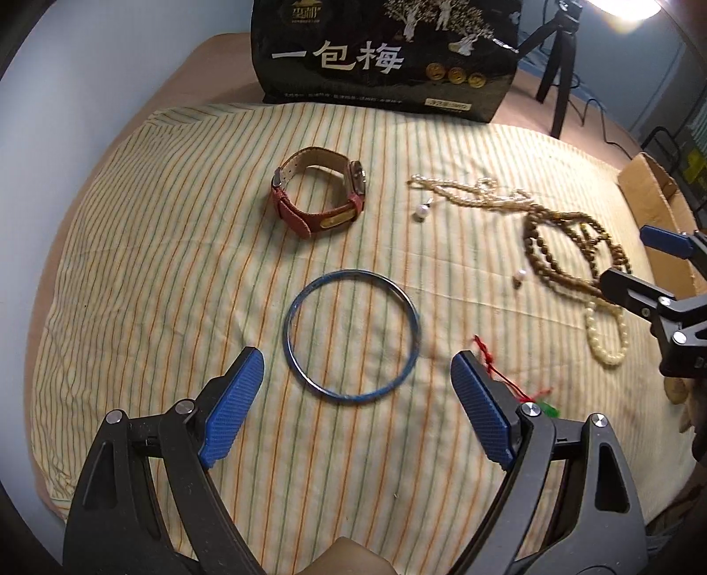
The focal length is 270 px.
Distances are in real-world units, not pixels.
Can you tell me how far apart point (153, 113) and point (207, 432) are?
34.8 centimetres

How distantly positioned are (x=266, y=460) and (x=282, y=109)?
262 millimetres

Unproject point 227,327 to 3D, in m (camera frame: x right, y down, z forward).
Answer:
(-0.070, 0.026, 0.137)

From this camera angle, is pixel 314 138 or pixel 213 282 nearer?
pixel 213 282

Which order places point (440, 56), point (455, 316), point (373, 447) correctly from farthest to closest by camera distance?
point (440, 56) → point (455, 316) → point (373, 447)

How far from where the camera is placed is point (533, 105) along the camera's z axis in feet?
0.895

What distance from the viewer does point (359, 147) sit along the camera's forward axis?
19.3 cm

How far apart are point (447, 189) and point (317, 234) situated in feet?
0.328

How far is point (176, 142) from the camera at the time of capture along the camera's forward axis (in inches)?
7.44

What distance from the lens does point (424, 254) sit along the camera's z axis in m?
0.159

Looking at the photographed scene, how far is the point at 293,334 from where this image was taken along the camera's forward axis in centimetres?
13.9

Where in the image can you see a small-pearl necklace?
[469,192]

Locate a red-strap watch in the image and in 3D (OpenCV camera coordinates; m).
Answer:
[318, 195], at (-0.023, -0.055, 0.172)

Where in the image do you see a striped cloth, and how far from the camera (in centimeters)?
(176, 265), 14.8 centimeters

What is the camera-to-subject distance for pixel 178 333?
133 millimetres

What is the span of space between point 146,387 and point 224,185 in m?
0.146

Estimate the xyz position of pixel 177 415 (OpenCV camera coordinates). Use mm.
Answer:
(-55, 43, 64)

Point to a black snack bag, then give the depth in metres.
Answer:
(384, 58), 0.175 metres

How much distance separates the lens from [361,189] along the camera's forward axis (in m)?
0.151

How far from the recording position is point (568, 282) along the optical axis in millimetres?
154

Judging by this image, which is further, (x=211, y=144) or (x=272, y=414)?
(x=211, y=144)

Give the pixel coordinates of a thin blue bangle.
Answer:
(351, 337)
